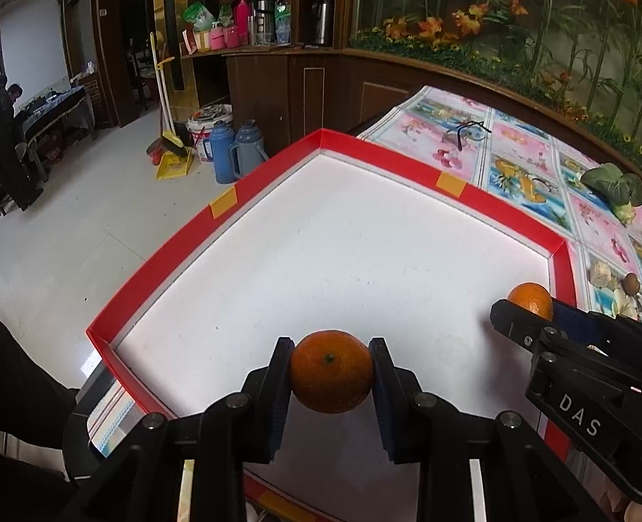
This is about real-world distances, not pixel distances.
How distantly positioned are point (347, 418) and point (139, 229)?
160.4 cm

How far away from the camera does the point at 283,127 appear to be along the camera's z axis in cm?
137.7

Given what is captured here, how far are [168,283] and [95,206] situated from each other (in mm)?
2020

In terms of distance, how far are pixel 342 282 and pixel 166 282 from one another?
11.2 cm

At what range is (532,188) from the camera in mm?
299

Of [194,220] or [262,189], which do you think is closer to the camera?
[194,220]

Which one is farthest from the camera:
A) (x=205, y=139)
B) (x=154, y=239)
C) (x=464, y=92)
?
(x=205, y=139)

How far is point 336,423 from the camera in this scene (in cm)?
12.4

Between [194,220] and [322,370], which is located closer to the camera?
[322,370]

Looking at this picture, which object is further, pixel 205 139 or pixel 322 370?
pixel 205 139

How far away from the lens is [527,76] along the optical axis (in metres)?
0.812

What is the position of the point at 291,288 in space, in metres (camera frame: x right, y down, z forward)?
(-0.018, 0.016, 0.173)

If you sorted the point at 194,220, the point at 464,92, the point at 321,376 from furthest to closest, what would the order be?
the point at 464,92, the point at 194,220, the point at 321,376

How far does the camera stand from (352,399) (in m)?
0.095

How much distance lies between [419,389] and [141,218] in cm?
171.1

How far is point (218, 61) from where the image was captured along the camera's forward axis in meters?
1.498

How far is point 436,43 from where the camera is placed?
915 millimetres

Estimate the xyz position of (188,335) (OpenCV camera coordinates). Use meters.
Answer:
(-0.076, 0.042, 0.148)

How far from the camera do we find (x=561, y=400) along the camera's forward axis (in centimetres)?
6.1

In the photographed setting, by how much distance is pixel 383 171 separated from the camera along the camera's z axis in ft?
0.844

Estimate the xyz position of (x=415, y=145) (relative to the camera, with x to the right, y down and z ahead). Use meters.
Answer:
(0.118, -0.147, 0.329)

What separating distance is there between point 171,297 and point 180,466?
12.0 centimetres

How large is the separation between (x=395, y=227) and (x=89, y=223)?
1.961 meters
